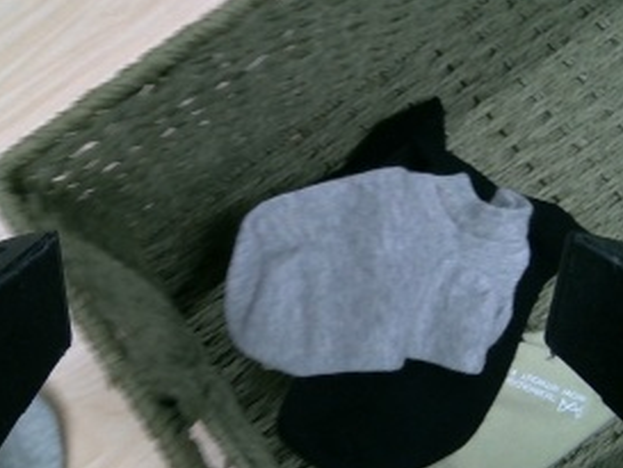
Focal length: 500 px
depth check: the grey sock at (x=379, y=265) beyond the surface at (x=468, y=33)?
A. No
B. Yes
Answer: A
How far back from the lens is the surface at (x=519, y=140)?
A. 64 inches
B. 34 inches
C. 10 inches
D. 19 inches
Answer: C
Judging from the image, how far is the grey sock at (x=379, y=265) from the surface at (x=213, y=199)?
A. 4 inches
B. 13 inches
C. 7 inches
Answer: A
How far away does the surface at (x=199, y=300) sit from the point where this was shot?
A. 6 inches
B. 9 inches
Answer: B
Which is nearest the camera out of the surface at (x=213, y=199) and the surface at (x=386, y=302)?
A. the surface at (x=386, y=302)
B. the surface at (x=213, y=199)
Answer: A
How far is the surface at (x=284, y=33) away from the surface at (x=386, y=302)?
A. 2 inches
B. 4 inches
Answer: B
Let me know the depth of the surface at (x=512, y=348).
A. 9 inches
B. 4 inches
C. 19 inches
Answer: A
What is the direct line distance between the surface at (x=468, y=33) and the surface at (x=512, y=348)?
A. 2 inches
B. 6 inches
C. 4 inches
D. 11 inches
Answer: B
